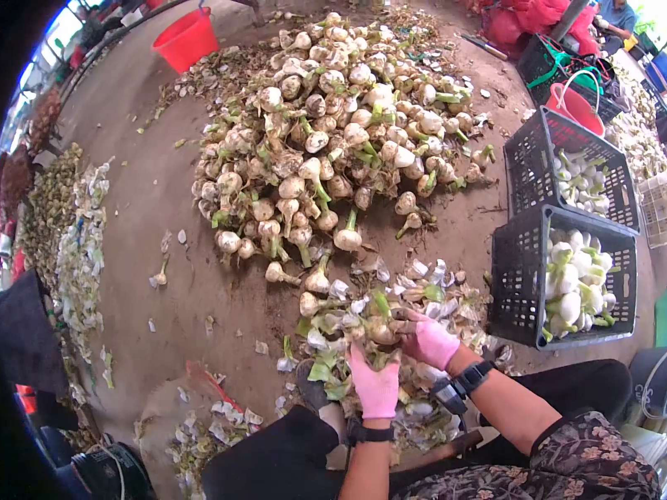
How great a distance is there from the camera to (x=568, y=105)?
1.472ft

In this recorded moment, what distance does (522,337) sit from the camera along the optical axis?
40.4 centimetres

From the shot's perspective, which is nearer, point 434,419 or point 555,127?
point 434,419

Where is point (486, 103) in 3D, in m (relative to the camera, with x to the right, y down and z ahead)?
(0.518, -0.524, 0.675)

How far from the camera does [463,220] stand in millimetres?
617

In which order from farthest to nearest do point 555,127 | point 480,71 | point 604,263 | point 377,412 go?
1. point 480,71
2. point 555,127
3. point 604,263
4. point 377,412

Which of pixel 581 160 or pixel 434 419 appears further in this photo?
pixel 581 160

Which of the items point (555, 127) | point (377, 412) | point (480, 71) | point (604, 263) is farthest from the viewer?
point (480, 71)

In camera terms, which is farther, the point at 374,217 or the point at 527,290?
the point at 374,217

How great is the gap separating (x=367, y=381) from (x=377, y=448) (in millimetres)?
111

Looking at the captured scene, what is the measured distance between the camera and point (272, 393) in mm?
600

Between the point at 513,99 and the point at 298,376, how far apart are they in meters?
1.18

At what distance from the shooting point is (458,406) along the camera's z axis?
0.31 m

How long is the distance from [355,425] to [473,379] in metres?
0.20

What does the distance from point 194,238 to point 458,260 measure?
2.469 feet

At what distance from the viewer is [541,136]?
425 mm

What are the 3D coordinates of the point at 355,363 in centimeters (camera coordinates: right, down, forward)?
(2.9, 17.6, 36.8)

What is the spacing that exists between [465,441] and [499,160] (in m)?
0.77

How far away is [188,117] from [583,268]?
53.64 inches

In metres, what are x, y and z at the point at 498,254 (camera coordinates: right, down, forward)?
(0.420, 0.013, 0.560)

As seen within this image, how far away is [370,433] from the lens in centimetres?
31.2

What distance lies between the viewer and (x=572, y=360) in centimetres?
48.9

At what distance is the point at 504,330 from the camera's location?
49.1 cm
